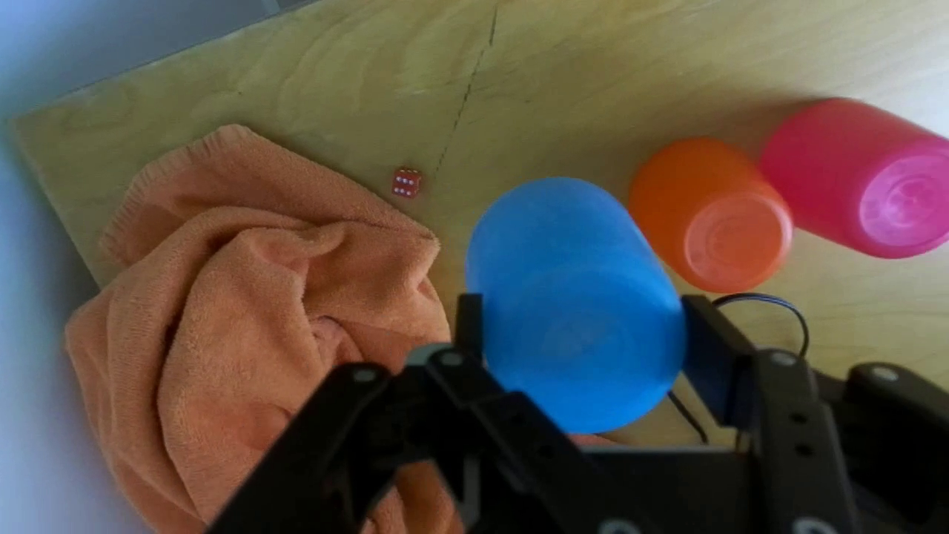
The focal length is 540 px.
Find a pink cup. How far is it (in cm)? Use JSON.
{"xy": [855, 165], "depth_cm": 24.7}
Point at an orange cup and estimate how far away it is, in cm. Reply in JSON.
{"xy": [709, 212], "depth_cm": 25.3}
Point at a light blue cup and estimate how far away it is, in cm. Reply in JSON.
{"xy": [584, 320], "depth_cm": 15.0}
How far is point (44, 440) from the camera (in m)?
0.39
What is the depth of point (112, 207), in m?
0.39
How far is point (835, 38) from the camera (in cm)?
29.4
